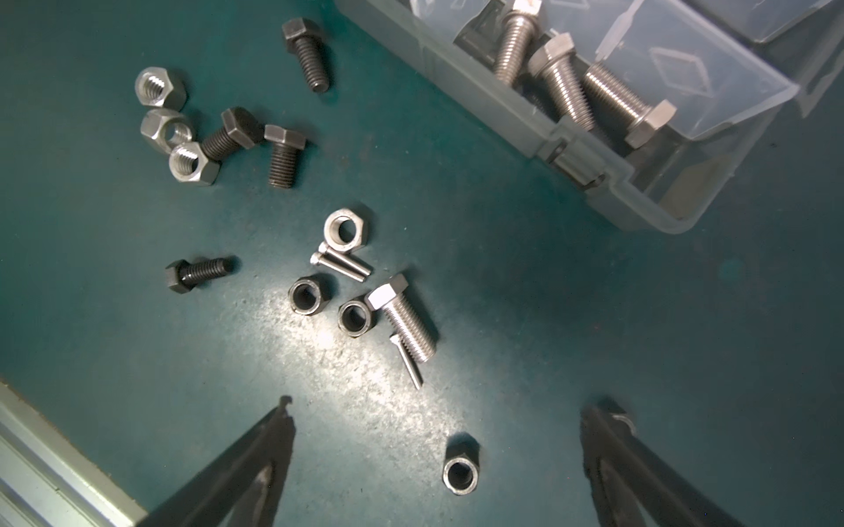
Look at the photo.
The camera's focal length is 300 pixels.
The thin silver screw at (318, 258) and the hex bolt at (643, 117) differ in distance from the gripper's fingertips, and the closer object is the thin silver screw.
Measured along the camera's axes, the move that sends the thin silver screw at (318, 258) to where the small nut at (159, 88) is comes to 112 mm to the left, 107 mm up and 12 mm forward.
